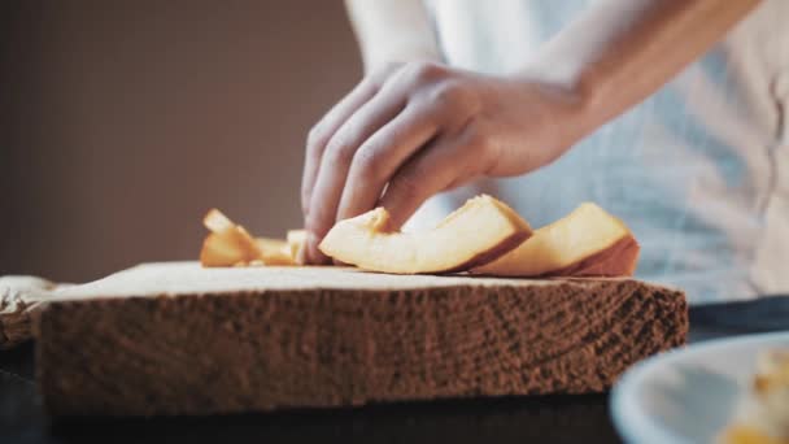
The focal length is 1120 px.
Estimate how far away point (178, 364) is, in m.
0.42
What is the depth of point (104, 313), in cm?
42.1
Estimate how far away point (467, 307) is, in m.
0.44
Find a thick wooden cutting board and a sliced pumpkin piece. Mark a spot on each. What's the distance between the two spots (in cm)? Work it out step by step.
Thick wooden cutting board: pixel (335, 340), depth ≈ 43.4 cm
Sliced pumpkin piece: pixel (434, 244), depth ≈ 48.4 cm
Offset in the image plane ≈ 5.4 cm
Depth offset = 48.4 - 43.4 = 5.0 cm
Total distance = √(offset in the image plane² + depth offset²) = √(5.4² + 5.0²) = 7.4 cm
